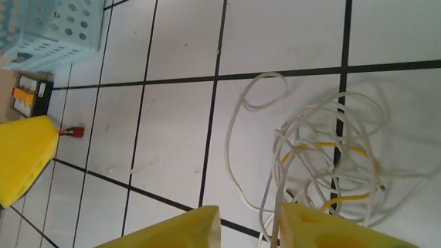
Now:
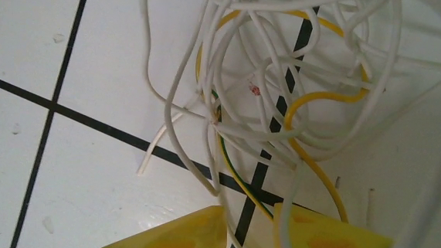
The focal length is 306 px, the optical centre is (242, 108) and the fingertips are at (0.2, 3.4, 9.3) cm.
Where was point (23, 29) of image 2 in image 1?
[177, 166]
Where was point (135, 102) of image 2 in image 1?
[245, 208]
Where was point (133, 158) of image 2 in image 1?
[251, 244]
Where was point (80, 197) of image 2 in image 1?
out of view
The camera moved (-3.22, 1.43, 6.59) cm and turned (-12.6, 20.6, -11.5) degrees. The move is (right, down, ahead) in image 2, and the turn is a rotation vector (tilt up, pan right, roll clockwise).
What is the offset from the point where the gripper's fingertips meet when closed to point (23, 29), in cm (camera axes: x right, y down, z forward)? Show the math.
Same point in image 1: (177, 166)
Lens distortion: small
With the camera's turn undone = (177, 166) rotated by (12.6, -20.6, 11.5) degrees = (43, 73)
Disparity in y = 73 - 29 = 44 px
Pixels from centre = 73 - 108 = -35 px
Depth = (focal length * move down - pixels from centre * move ahead) / disparity = (306 * 1.43 - (-35) * 6.59) / 44 = (437.58 - (-230.65)) / 44 = 668.23 / 44 = 15.2 cm
Right of the camera = (x - centre x) * depth / focal length = (23 - 242) * 15.2 / 306 = -10.9 cm
Down from the camera = (y - centre y) * depth / focal length = (29 - 108) * 15.2 / 306 = -3.9 cm
From the fingertips = (right, down, depth) - fingertips = (-10.9, -3.9, 15.2) - (0.2, 3.4, 9.3) = (-11.1, -7.3, 5.9) cm
If I closed now, would that point be between the fingertips? no
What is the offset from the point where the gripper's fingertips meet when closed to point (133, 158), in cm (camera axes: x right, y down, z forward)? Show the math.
Same point in image 1: (251, 244)
Lens distortion: small, but there's too little parallax to triangulate reliably
Estimated depth ~ 12.2 cm
Right of the camera = (x - centre x) * depth / focal length = (133 - 242) * 12.2 / 306 = -4.3 cm
Down from the camera = (y - centre y) * depth / focal length = (158 - 108) * 12.2 / 306 = 2.0 cm
From the fingertips = (right, down, depth) - fingertips = (-4.3, 2.0, 12.2) - (0.2, 3.4, 9.3) = (-4.5, -1.4, 2.9) cm
If I closed now, would that point be between the fingertips? no
